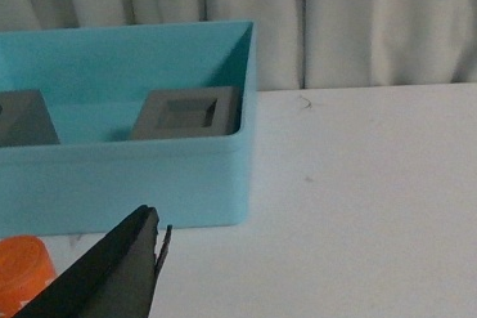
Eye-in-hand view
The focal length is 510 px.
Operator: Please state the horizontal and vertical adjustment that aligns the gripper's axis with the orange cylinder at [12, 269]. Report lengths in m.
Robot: Left 0.190 m; down 0.183 m.
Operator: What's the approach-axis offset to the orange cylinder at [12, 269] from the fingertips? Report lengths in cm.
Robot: 14.3 cm.
